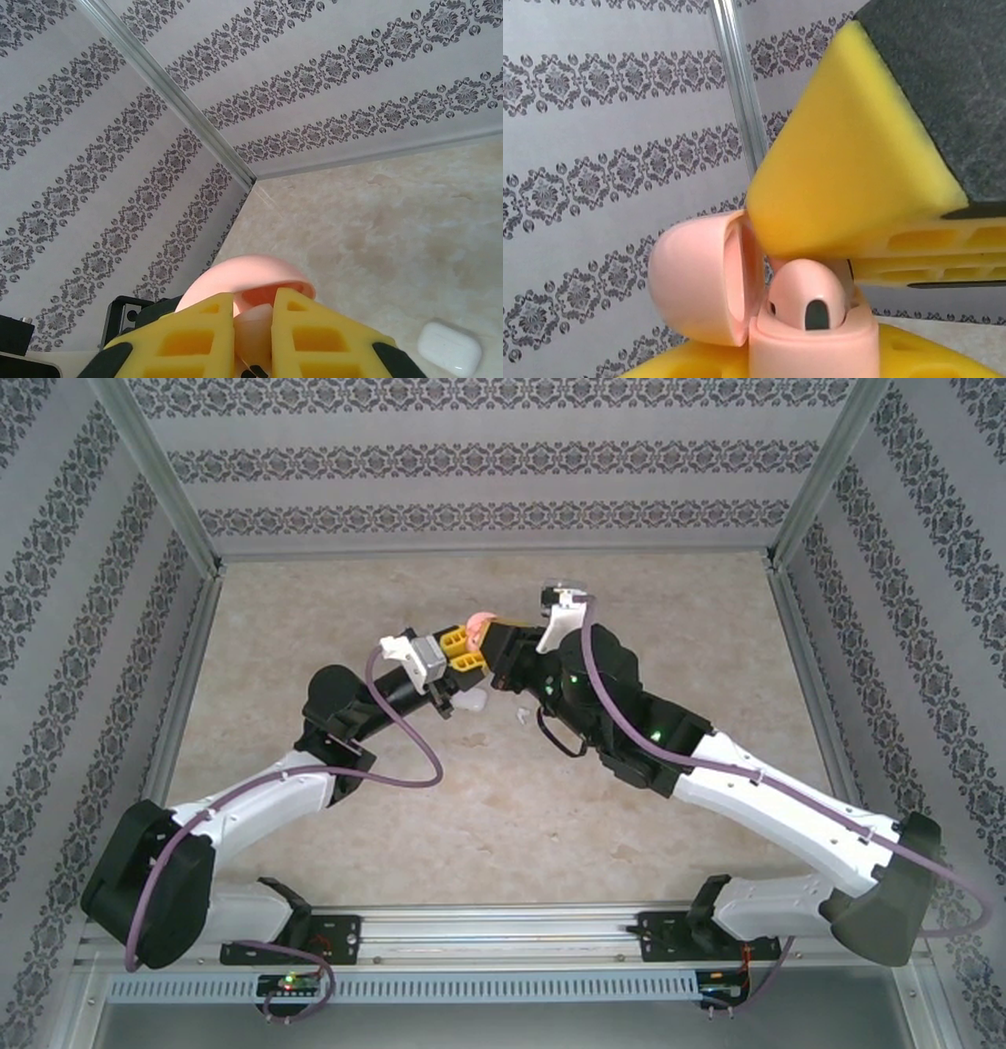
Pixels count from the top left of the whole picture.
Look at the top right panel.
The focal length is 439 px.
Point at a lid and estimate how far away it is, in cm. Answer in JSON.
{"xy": [693, 280], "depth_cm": 7.0}
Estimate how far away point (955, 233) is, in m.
0.06
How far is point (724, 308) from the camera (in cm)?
6.8
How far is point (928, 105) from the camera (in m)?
0.06
